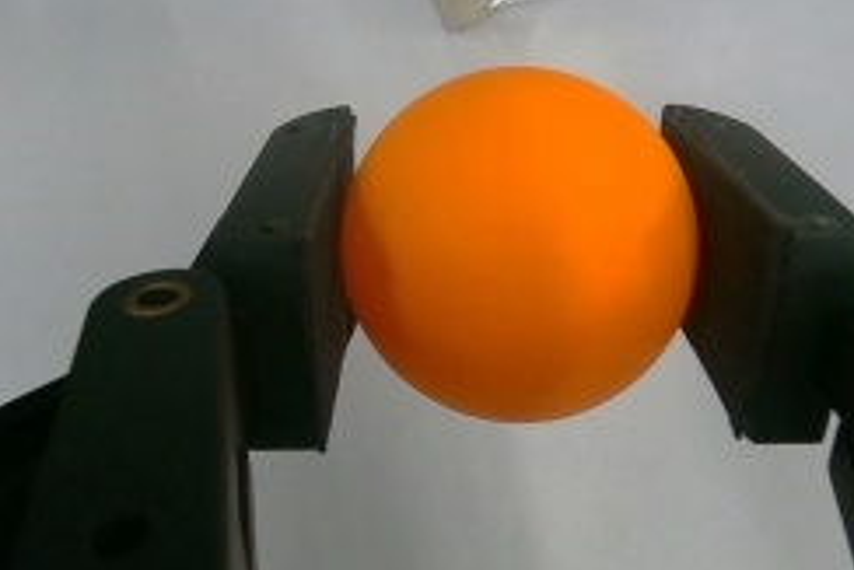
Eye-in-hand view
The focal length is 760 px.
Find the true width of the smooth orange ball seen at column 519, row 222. 43 millimetres
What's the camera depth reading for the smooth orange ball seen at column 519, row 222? 84 millimetres
